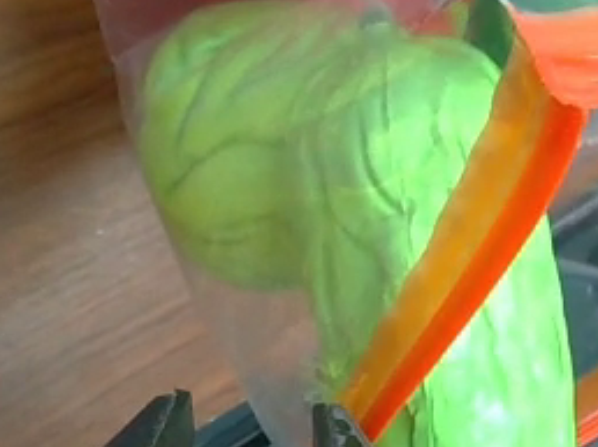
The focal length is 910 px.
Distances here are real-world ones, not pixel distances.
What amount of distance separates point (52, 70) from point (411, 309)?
0.185 metres

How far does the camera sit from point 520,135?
120mm

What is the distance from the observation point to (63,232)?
298 mm

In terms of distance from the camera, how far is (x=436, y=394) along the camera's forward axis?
149mm

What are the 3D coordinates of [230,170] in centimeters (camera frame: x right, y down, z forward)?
(-1.3, -1.0, 17.7)

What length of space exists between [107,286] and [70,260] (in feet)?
0.055

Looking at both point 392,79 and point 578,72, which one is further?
point 392,79

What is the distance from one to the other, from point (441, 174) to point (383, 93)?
0.062ft

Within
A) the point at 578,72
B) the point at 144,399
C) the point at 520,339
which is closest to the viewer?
the point at 578,72

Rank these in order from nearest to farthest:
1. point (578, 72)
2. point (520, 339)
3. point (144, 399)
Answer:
point (578, 72), point (520, 339), point (144, 399)

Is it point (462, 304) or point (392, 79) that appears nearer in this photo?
point (462, 304)

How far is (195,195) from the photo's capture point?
7.24 inches

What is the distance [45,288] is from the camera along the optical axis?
29.8 cm

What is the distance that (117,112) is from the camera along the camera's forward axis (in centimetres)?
29.9

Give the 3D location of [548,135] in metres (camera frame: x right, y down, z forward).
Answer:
(0.032, -0.011, 0.115)

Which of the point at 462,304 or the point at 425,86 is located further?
the point at 425,86

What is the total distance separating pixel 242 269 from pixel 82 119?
136mm

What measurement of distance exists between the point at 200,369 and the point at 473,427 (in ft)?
0.656

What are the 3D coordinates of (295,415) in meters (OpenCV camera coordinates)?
(-0.001, 0.037, 0.172)

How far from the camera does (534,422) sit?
0.500 feet

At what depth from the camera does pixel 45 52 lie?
283 millimetres

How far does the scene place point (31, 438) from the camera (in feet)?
1.003
